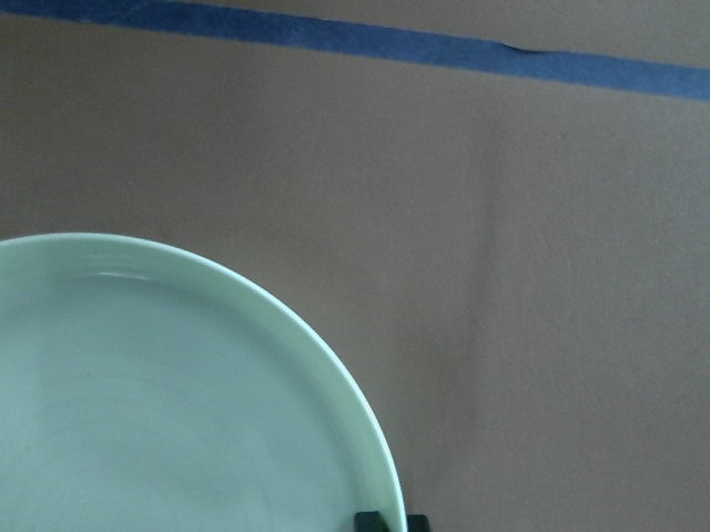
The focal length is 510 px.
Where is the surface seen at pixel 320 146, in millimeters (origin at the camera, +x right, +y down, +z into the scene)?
(-11, -40, 168)

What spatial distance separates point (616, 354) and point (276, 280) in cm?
11.3

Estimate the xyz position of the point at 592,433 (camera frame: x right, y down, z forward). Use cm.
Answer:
(7.7, 5.4, 16.6)

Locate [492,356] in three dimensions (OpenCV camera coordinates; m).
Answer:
(0.044, 0.029, 0.167)

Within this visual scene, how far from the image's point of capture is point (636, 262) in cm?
16.7

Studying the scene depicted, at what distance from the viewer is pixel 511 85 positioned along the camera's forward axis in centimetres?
16.7

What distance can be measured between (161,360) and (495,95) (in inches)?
5.40

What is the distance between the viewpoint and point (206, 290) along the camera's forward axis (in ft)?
0.533

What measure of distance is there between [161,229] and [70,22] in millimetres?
75

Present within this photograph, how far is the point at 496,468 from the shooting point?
166 millimetres

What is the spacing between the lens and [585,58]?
6.61 inches

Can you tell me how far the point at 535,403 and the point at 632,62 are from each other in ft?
0.381

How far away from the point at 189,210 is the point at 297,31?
0.226 ft

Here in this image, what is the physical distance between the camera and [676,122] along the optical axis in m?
0.168

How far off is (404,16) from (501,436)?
0.141 meters

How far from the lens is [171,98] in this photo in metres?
0.169

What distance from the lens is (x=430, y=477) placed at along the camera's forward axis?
0.547 ft

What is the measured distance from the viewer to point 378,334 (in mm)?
168
